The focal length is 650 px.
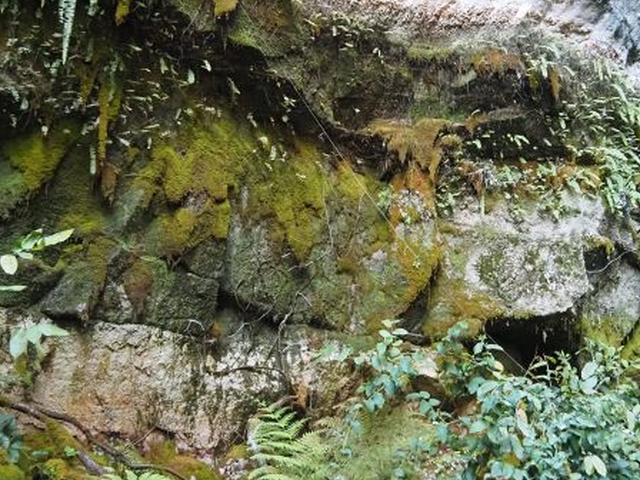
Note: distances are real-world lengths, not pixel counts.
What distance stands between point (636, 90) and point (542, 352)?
3.24 m

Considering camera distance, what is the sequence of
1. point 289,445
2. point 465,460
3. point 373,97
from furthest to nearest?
point 373,97
point 289,445
point 465,460

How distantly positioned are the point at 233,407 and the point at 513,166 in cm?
349

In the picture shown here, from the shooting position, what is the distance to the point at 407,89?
252 inches

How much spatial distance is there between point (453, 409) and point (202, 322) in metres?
1.96

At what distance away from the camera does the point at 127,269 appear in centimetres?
465

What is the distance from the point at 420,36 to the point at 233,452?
443 centimetres

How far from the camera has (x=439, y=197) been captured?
6.00 m

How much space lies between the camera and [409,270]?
18.0 feet

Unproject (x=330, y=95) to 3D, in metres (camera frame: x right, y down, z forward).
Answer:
(0.11, -1.32, 5.96)

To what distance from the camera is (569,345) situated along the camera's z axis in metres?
5.45

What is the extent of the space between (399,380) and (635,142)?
460cm

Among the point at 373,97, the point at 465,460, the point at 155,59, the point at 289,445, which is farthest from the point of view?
the point at 373,97

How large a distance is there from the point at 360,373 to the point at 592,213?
2.74 meters

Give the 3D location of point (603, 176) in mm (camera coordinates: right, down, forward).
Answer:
(2765, -621, 6134)

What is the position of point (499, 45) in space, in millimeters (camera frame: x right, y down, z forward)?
(1815, -1971, 6465)

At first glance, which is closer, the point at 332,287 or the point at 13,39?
the point at 13,39

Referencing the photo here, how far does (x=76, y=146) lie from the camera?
15.5 feet

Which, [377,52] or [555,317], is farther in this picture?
[377,52]

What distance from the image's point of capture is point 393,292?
5394mm

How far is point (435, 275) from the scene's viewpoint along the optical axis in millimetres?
5540

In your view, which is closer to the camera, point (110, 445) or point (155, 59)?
point (110, 445)

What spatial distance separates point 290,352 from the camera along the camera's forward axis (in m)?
5.12
